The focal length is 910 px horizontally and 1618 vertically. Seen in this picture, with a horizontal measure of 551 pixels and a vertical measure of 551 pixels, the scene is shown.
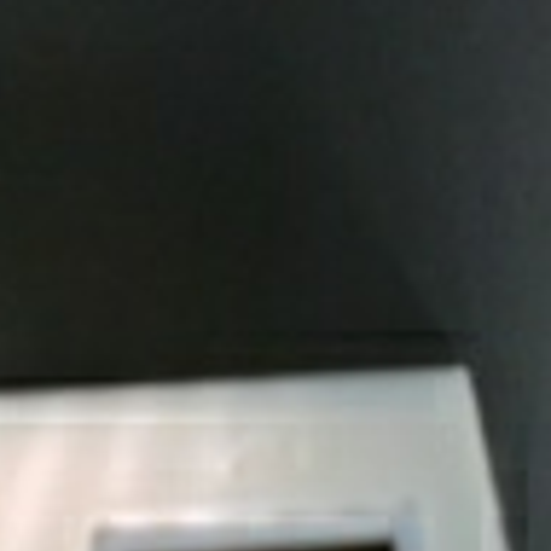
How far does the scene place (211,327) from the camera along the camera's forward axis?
0.083m

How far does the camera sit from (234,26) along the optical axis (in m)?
0.077

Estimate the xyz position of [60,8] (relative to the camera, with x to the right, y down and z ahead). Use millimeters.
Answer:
(-18, -12, 78)

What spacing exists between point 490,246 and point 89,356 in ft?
0.119

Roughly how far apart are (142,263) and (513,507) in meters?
0.037

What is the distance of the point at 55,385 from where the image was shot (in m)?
0.085

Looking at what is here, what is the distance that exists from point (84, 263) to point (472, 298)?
34 mm

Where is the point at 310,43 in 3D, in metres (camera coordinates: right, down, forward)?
(0.003, -0.011, 0.077)

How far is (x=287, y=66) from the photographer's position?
0.255 ft

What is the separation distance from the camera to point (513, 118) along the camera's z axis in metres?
0.078

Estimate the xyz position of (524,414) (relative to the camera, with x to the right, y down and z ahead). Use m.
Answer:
(0.023, 0.007, 0.083)

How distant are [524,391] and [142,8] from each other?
3.9cm

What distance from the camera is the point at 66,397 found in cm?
8.4

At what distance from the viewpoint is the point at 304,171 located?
0.080 m

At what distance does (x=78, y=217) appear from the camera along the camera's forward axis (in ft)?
0.267

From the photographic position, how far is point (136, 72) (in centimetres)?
7.9
